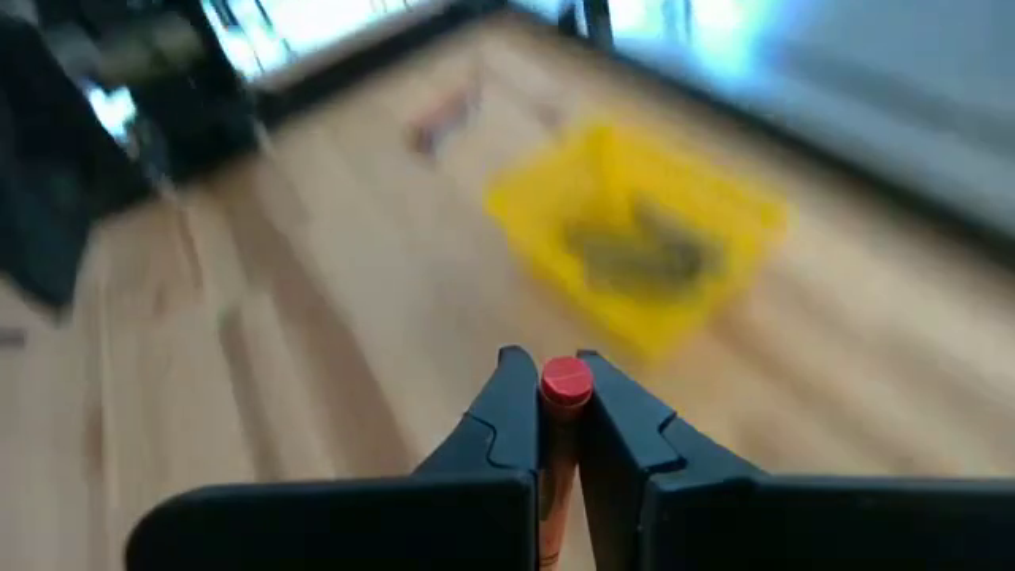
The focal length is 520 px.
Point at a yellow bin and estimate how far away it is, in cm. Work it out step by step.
Pixel: (636, 224)
Edges: (555, 143), (726, 297)
Size in the image = √((726 − 555)² + (297 − 143)²) = 230 px
Actual size ≈ 14.6 cm
Distance from the camera = focal length × actual size ÷ size in the image = 520 × 14.6 ÷ 230 = 33.0 cm
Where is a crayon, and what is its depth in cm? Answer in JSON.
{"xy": [565, 383], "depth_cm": 8.7}
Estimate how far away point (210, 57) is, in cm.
48.8
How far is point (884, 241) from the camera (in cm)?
31.5
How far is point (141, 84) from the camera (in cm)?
46.1
